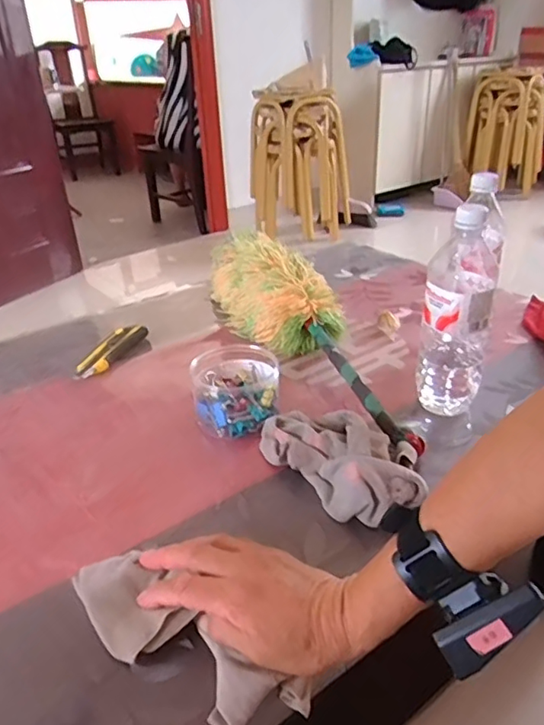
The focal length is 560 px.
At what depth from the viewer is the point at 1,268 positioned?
238.0cm

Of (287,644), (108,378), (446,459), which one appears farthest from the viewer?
(108,378)

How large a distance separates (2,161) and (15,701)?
2.354 metres

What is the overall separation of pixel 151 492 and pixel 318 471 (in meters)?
0.167

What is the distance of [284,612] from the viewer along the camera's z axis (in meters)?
0.373

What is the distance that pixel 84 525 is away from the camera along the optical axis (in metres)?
0.514

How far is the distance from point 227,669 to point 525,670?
2.282ft

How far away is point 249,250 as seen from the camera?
3.016 feet

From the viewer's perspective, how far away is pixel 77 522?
51.8 cm

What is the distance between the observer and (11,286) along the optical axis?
2.426 metres

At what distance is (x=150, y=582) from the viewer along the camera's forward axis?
0.432 m

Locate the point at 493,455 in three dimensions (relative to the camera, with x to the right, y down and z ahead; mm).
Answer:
(130, 54, 328)

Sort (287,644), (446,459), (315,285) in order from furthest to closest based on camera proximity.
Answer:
(315,285) > (446,459) > (287,644)

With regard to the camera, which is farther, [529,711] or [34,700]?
[529,711]

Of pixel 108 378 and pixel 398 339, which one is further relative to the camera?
pixel 398 339

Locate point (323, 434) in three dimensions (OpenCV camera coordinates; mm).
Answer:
(51, 71, 551)

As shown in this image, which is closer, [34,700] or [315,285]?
[34,700]

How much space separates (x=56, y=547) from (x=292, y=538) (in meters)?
0.207

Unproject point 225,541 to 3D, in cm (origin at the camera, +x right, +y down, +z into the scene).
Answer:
(-3.7, 13.9, 43.5)

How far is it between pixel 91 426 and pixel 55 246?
84.75 inches

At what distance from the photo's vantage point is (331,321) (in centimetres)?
76.9

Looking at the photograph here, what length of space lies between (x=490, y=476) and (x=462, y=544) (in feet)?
0.150

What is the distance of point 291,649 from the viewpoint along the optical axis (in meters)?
0.367
